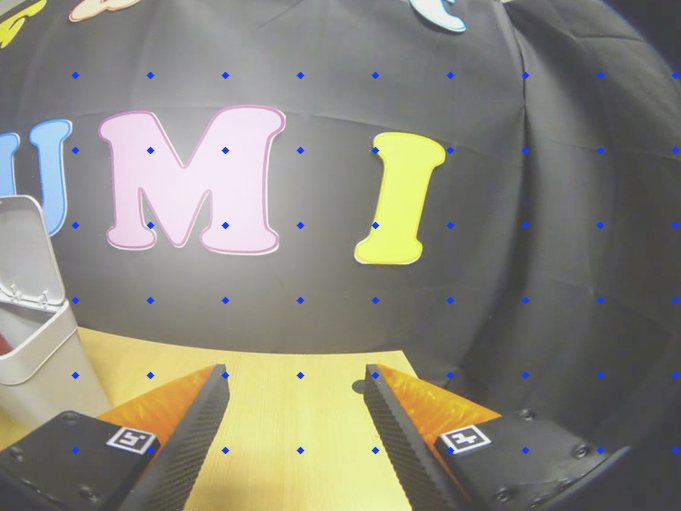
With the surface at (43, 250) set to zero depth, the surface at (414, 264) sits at 41.4 centimetres.
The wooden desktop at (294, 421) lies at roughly 50.4 centimetres from the camera.
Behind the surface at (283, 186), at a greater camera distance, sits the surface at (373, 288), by 15.1 centimetres.
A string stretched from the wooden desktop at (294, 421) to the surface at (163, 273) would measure 45.9 centimetres.
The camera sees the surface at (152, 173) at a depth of 43.4 centimetres.
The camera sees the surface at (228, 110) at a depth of 42.6 centimetres.
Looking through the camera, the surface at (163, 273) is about 53.7 centimetres away.
